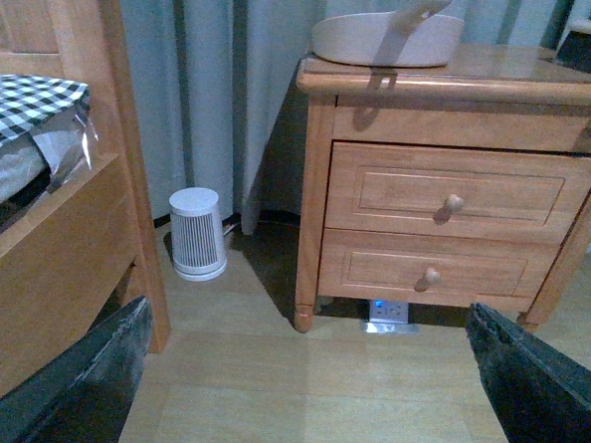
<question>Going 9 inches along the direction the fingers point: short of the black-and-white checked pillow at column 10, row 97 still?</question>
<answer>Yes</answer>
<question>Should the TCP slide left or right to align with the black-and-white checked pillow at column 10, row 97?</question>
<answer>Should be left.</answer>
